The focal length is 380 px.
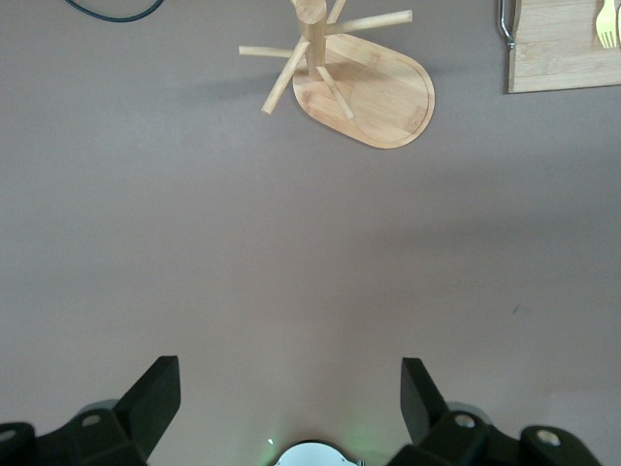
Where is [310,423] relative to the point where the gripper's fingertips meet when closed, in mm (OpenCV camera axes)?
(3, 298, 558)

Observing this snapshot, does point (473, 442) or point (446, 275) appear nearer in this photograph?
point (473, 442)

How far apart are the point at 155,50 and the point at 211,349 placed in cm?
50.7

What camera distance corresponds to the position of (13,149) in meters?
0.608

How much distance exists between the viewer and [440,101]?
576 mm

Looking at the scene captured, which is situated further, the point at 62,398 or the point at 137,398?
the point at 62,398

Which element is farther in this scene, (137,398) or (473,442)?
(137,398)

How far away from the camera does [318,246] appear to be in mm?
636

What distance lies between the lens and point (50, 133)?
0.601 m

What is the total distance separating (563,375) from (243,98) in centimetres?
74.3

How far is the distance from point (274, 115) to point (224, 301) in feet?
1.075

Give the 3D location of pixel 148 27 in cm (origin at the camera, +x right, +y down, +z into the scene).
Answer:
(-24.8, -31.5, 56.1)

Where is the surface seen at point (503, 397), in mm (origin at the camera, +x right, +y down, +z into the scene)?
(355, 300, 699)

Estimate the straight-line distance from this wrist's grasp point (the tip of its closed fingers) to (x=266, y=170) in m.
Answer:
0.479

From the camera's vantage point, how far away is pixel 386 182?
0.608 metres

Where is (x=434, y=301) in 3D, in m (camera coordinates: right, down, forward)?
(0.210, 0.112, 0.655)

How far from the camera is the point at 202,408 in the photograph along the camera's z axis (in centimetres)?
71.9

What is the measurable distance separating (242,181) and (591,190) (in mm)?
566

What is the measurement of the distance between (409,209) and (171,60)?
17.32 inches

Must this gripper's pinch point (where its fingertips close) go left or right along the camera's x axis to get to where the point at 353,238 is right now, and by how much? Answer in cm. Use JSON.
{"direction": "right", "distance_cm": 7.7}

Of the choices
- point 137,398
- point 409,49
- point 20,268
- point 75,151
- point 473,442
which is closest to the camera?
point 473,442

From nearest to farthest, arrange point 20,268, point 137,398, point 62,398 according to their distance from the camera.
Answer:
point 137,398, point 20,268, point 62,398

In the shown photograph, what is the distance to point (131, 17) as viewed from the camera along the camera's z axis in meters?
0.558

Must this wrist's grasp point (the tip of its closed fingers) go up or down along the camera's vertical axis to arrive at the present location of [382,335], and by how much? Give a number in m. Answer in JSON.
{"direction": "down", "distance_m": 0.114}

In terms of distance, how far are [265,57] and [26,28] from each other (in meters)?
0.362

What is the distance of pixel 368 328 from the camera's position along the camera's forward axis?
2.200 feet

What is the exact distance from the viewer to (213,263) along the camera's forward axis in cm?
64.7
